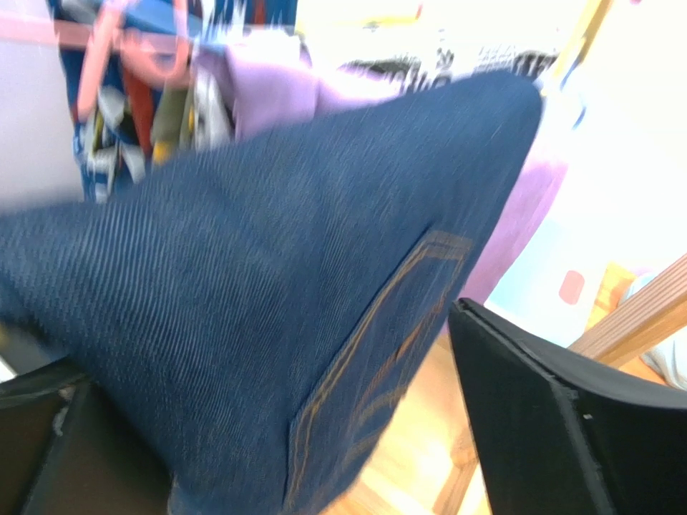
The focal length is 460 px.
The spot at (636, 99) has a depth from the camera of 66.5 centimetres.
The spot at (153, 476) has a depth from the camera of 10.8 centimetres.
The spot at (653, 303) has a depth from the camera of 29.2 centimetres.
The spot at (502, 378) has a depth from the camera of 10.6 centimetres.
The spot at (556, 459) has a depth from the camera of 8.2 centimetres.
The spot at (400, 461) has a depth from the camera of 49.8 centimetres.
